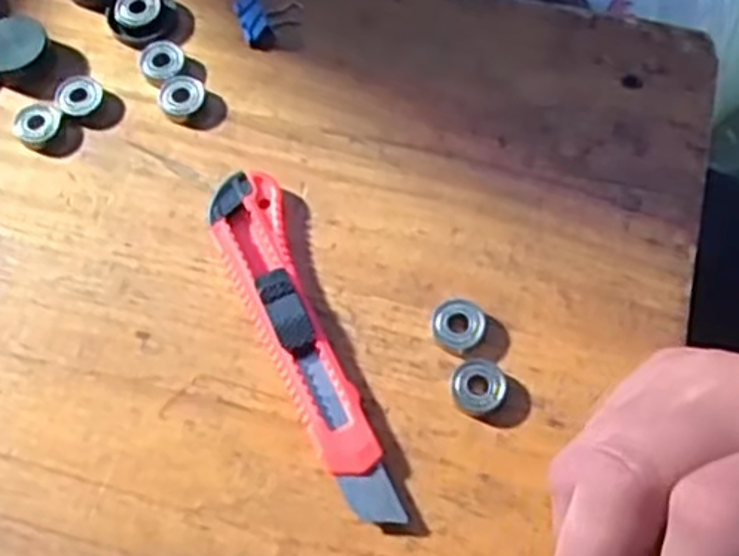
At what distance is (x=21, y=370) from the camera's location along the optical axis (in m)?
0.38

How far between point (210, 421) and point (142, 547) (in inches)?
2.09

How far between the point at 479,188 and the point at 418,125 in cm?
4.2

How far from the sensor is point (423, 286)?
392 mm

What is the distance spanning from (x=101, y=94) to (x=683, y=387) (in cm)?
31.7

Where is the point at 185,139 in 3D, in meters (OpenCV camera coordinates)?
(-0.085, -0.064, 0.430)

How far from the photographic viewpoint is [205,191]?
0.42 m

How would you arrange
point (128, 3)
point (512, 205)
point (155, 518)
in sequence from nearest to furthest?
1. point (155, 518)
2. point (512, 205)
3. point (128, 3)

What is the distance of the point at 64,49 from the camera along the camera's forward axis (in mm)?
459

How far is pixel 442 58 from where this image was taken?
44.9cm

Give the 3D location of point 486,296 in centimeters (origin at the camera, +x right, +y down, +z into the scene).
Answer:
(4.8, 0.8, 38.8)

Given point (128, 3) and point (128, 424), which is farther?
point (128, 3)

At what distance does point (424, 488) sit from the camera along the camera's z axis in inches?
14.03

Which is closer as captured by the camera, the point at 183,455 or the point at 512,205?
the point at 183,455

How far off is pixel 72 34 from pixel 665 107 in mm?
287

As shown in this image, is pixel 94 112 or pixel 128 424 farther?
pixel 94 112

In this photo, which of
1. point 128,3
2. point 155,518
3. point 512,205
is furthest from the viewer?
point 128,3

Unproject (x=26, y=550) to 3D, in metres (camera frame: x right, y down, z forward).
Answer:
(-0.129, 0.102, 0.353)

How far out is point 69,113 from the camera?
433 mm

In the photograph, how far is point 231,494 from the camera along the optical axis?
35.9cm

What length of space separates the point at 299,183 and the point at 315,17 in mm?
99

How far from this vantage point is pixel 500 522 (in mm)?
350

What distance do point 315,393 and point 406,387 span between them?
0.04 metres
